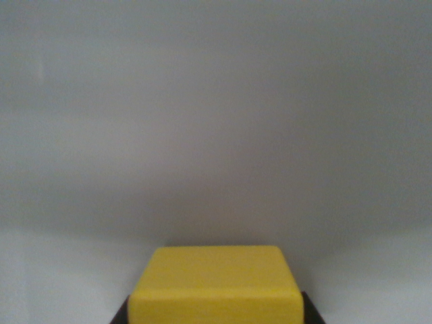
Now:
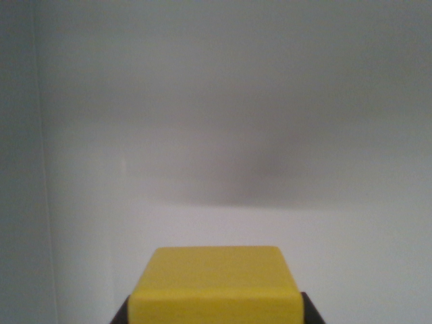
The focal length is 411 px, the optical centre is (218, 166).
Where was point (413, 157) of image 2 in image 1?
out of view
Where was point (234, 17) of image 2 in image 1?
out of view
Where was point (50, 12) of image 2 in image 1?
out of view
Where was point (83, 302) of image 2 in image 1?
out of view
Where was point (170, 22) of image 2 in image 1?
out of view
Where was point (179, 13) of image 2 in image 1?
out of view
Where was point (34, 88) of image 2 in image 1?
out of view
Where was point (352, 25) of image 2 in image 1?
out of view
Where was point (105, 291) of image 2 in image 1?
[15, 274]
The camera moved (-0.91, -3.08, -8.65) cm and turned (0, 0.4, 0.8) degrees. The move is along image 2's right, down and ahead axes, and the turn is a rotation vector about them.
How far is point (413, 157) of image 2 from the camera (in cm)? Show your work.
Same point in image 1: out of view, so can't triangulate
Estimated depth: about 22.7 cm
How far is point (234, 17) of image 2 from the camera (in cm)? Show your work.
Same point in image 1: out of view, so can't triangulate
Estimated depth: about 21.9 cm
